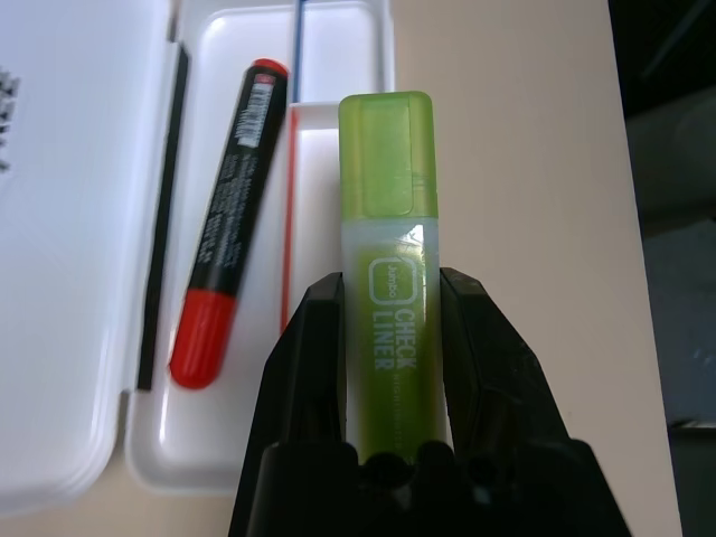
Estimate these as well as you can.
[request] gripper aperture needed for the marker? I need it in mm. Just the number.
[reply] 16
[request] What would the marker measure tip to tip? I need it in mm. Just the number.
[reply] 124
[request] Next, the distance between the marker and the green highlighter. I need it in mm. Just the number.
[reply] 69
